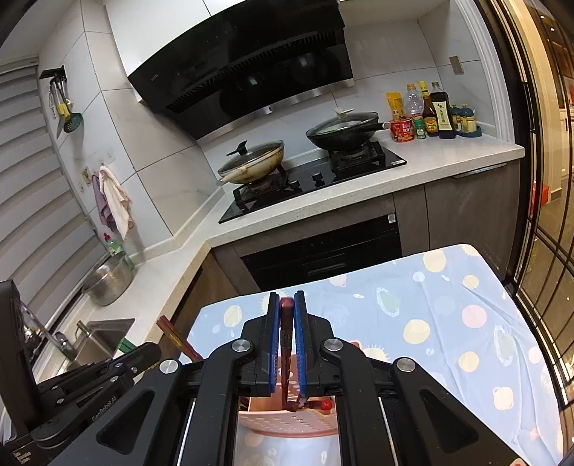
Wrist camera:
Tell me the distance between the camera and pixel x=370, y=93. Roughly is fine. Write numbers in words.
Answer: One hundred one centimetres.
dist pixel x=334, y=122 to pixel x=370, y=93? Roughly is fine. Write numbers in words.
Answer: Forty centimetres.
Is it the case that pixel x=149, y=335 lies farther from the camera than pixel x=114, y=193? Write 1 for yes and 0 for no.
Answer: 0
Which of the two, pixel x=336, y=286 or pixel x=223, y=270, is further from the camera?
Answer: Pixel x=223, y=270.
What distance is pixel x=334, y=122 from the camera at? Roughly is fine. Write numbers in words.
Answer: Eighty-six centimetres.
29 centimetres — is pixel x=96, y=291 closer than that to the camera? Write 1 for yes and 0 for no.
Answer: 0
